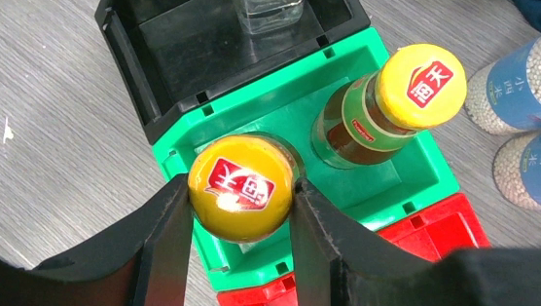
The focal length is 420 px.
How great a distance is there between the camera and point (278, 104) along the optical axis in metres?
0.339

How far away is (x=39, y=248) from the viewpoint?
349mm

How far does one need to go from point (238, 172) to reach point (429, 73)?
87mm

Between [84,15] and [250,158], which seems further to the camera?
[84,15]

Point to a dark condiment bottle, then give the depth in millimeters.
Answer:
(241, 178), 125 millimeters

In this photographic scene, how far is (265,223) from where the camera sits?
12.7 cm

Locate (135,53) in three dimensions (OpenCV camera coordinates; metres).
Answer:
(-0.105, -0.078, 0.319)

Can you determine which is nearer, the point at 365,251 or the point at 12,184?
the point at 365,251

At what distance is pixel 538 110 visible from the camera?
0.272 meters

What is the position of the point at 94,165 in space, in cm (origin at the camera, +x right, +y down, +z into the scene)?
(-15.1, 1.0, 35.4)

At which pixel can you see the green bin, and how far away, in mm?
(424, 173), 290 mm

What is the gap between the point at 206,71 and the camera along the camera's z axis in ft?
1.171

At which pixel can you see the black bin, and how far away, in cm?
(162, 42), 35.9 cm

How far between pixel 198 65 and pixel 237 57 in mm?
35

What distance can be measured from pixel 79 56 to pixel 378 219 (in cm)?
28.5

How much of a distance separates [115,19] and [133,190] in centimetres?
14.0

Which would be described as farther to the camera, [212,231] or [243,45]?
[243,45]

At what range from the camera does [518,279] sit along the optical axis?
0.111ft

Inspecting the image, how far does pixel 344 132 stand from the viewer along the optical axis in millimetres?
228

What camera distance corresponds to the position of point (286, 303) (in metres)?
0.335
